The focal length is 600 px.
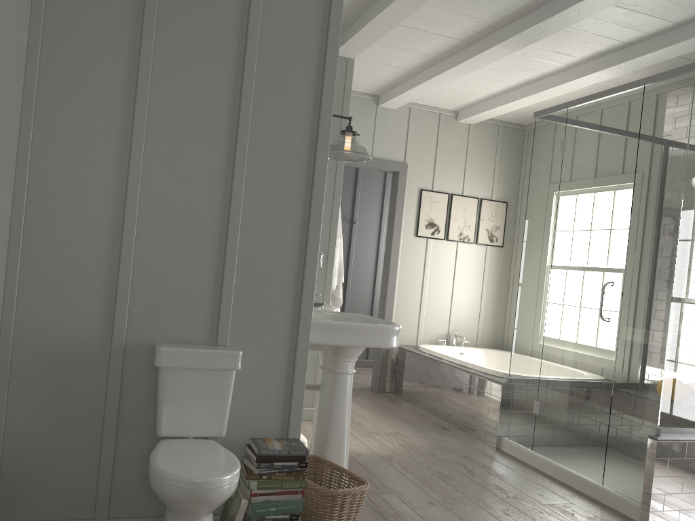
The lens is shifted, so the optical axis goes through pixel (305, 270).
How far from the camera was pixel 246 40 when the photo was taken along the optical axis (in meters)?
2.39

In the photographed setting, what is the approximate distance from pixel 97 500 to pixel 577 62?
4160 mm

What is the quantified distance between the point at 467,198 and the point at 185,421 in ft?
14.4

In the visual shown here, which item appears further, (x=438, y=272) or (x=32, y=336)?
(x=438, y=272)

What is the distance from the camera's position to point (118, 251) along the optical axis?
2.28 m

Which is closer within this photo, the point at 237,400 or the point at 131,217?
the point at 131,217

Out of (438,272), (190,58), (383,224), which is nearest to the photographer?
(190,58)

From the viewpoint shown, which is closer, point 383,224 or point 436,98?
point 436,98

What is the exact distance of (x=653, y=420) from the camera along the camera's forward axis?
121 inches

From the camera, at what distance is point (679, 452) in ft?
9.95

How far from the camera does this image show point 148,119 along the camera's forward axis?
2299 millimetres

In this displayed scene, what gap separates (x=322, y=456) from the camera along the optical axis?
9.69 ft

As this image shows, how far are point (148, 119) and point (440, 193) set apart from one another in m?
4.03

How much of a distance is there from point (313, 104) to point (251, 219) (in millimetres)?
551

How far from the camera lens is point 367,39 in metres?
4.02

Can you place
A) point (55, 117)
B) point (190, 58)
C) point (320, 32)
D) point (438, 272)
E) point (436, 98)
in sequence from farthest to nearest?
point (438, 272) → point (436, 98) → point (320, 32) → point (190, 58) → point (55, 117)

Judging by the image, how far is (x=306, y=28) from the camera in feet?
8.13

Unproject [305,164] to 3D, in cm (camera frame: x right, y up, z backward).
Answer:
(0, 44, -250)

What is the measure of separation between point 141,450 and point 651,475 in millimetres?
2478

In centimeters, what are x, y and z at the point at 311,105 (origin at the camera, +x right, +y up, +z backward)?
(2, 68, -250)

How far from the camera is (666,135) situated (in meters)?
3.16

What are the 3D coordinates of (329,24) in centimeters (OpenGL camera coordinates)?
(10, 102, -250)

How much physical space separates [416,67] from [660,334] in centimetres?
272
